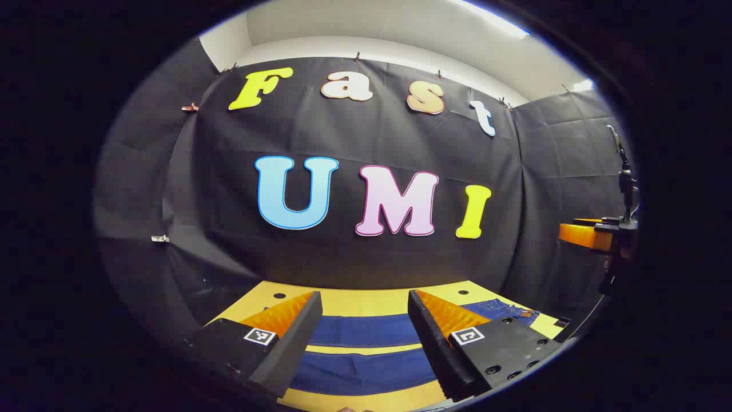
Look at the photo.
What's the spatial distance between point 286,299 and point 235,300 in millimeters?
~316 mm

Depth estimate for point 286,299, please. Use millimeters.
~605 mm

Figure out whether point 341,121 or point 489,199 is nearer the camera.
Point 341,121

Roughly how far is point 341,121 from point 460,314 in the actual scene in millimeters?
~799 mm

Give me the depth of point 235,300. Use millimeters.
~602 mm

how far point 489,199 from point 354,218
Use millimeters.
~707 mm

